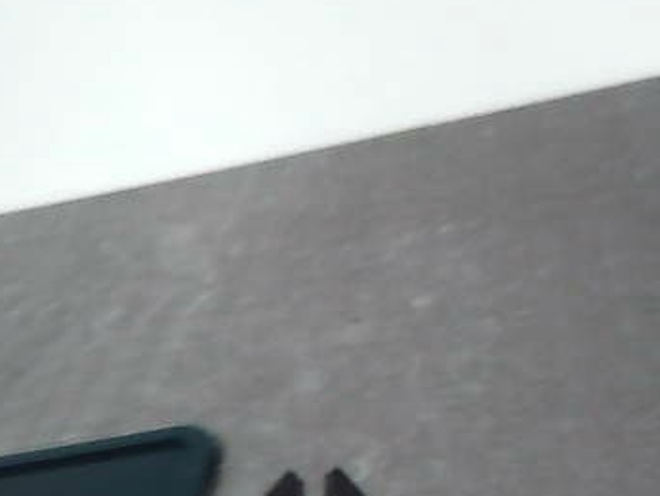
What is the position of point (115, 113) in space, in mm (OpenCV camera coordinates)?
(-185, -116, 744)

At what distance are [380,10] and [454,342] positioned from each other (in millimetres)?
328

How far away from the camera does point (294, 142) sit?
2.434 feet

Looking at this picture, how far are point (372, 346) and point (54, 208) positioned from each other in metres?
0.42

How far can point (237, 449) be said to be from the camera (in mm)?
424

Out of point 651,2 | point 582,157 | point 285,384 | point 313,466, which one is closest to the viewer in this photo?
point 313,466

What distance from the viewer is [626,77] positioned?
0.69m

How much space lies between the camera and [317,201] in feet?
2.14

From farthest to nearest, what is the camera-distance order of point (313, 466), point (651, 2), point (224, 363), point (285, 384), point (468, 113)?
1. point (468, 113)
2. point (651, 2)
3. point (224, 363)
4. point (285, 384)
5. point (313, 466)

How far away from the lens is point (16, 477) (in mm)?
445

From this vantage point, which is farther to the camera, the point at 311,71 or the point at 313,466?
the point at 311,71

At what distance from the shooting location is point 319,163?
715 mm

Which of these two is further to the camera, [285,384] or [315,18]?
[315,18]

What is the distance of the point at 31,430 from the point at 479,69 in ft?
1.44

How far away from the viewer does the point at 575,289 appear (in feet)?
1.54

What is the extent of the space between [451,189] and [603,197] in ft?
0.35

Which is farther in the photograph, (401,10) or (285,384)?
(401,10)

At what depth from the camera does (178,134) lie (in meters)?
0.75

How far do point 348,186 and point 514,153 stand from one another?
12.5 centimetres

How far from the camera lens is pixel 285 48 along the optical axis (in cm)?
70.3

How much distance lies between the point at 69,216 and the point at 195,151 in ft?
0.41

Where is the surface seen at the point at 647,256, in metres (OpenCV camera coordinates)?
(0.175, 0.005, 0.481)

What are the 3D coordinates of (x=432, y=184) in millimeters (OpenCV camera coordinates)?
(74, -46, 629)
